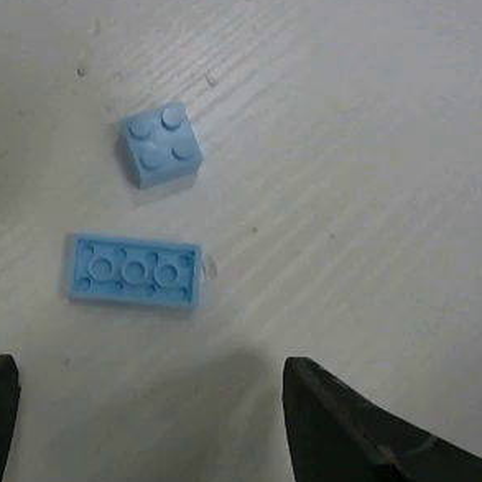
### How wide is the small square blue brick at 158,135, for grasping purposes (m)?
0.016 metres

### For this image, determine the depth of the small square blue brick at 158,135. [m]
0.155 metres

